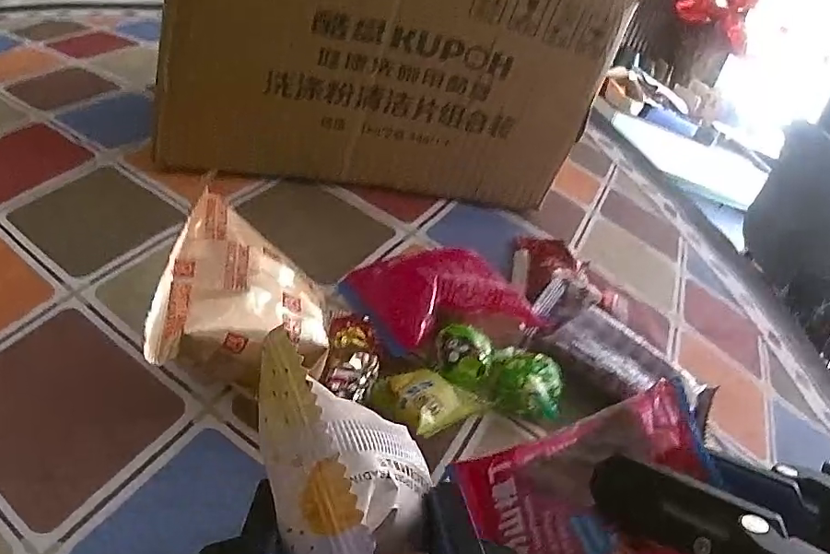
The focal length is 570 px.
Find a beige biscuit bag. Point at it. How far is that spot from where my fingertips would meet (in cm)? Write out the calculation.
Where the fingertips would meet: pixel (356, 502), depth ~ 13.1 cm
Beige biscuit bag: pixel (228, 287), depth ~ 15.7 cm
Ahead = object depth - fingertip depth = 15.7 - 13.1 = 2.6 cm
Right of the fingertips ~ -3.6 cm
Down from the fingertips ~ -5.4 cm
Straight-line distance = sqrt(ahead**2 + right**2 + down**2) = sqrt(2.6**2 + (-3.6)**2 + (-5.4)**2) = 7.0 cm
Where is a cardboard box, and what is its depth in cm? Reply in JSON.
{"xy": [331, 41], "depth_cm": 22.9}
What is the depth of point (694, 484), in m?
0.12
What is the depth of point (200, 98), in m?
0.24
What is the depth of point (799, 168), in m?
1.02
